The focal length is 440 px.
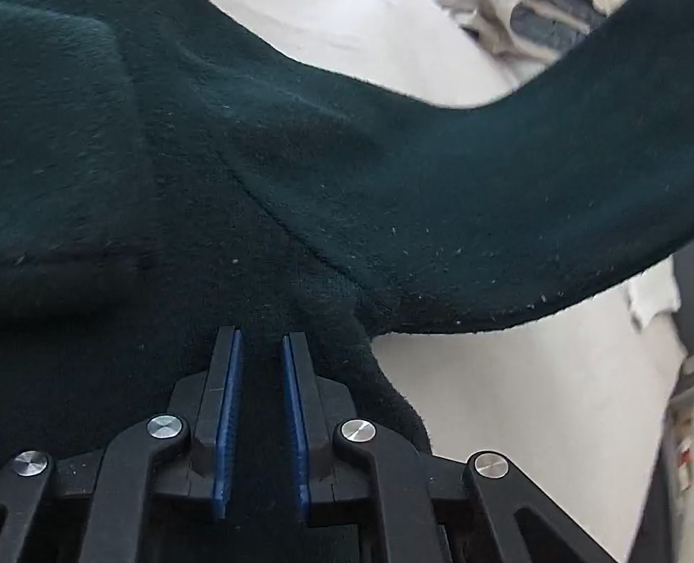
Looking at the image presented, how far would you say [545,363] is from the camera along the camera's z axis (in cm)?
27.0

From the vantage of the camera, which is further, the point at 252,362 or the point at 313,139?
the point at 313,139

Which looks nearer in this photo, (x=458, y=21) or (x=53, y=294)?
(x=53, y=294)

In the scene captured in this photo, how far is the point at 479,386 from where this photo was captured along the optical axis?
200 mm

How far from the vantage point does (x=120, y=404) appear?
93mm

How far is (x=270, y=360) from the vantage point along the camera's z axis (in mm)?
116

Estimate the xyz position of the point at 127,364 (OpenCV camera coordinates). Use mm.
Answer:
(-53, 22, 97)

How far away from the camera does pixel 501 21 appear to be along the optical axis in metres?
0.671

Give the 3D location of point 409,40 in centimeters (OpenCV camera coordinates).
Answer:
(7.2, -23.5, 38.7)

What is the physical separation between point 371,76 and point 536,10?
0.711 metres

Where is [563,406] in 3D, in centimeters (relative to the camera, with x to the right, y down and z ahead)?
(15.3, 8.8, 26.9)

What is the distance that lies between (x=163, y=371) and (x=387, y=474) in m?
0.064

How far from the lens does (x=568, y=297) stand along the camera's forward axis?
0.126 metres

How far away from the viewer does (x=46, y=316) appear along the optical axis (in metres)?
0.083

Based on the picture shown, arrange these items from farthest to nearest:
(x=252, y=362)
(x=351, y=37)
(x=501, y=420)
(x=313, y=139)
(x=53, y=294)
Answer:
(x=351, y=37), (x=501, y=420), (x=313, y=139), (x=252, y=362), (x=53, y=294)

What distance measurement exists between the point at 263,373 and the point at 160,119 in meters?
0.088

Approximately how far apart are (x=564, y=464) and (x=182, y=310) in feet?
0.838

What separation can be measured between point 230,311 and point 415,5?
0.565 meters

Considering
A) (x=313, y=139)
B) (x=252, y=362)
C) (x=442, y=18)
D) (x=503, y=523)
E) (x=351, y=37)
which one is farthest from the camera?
(x=442, y=18)

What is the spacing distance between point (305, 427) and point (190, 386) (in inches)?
1.11

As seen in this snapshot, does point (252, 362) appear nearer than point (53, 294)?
No

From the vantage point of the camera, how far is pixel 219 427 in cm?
7.8

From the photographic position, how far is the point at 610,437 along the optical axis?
32.7 centimetres
